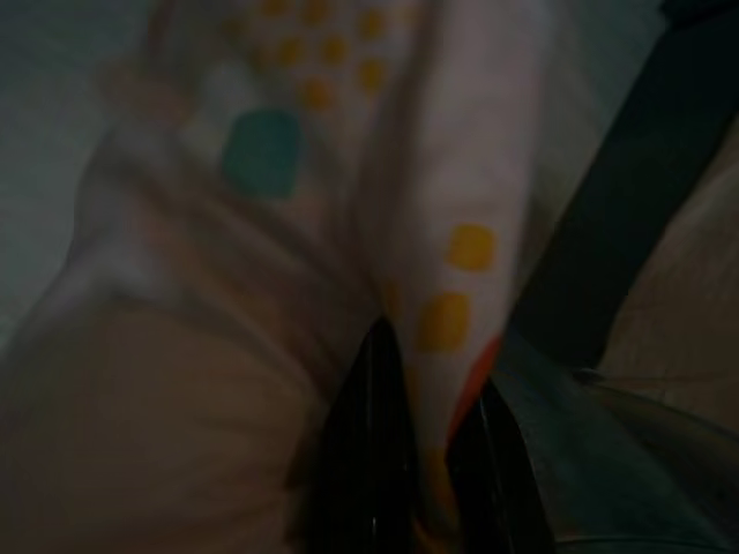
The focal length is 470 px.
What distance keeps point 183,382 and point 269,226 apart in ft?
0.132

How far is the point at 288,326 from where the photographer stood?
0.106m

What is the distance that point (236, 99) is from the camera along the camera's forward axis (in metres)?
0.127

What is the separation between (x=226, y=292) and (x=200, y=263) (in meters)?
0.010

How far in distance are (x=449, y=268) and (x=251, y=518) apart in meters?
0.054

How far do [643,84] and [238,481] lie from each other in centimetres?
100.0

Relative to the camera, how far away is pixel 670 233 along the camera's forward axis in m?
0.545

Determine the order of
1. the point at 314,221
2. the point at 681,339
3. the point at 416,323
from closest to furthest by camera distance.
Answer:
the point at 416,323
the point at 314,221
the point at 681,339

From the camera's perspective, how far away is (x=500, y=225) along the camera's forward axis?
0.265 feet

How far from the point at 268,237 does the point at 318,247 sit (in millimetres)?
13

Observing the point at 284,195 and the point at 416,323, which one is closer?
the point at 416,323

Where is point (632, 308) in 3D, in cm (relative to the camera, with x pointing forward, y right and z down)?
(54.5, 30.2, 3.8)

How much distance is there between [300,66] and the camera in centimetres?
12.4

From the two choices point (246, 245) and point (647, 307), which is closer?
point (246, 245)

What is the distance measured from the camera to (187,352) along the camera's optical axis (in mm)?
99

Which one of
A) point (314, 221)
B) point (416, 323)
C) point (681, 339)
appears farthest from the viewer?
point (681, 339)

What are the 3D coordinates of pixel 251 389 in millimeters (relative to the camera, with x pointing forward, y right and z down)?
(96, -25, 23)

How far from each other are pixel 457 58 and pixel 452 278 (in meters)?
0.053

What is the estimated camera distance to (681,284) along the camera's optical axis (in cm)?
50.6

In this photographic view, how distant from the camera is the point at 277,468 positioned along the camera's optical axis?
84 mm

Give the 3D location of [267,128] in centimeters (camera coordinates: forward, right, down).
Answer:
(12.1, -2.8, -3.8)

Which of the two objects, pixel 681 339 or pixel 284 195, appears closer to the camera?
pixel 284 195

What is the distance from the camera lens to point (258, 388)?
0.317 feet
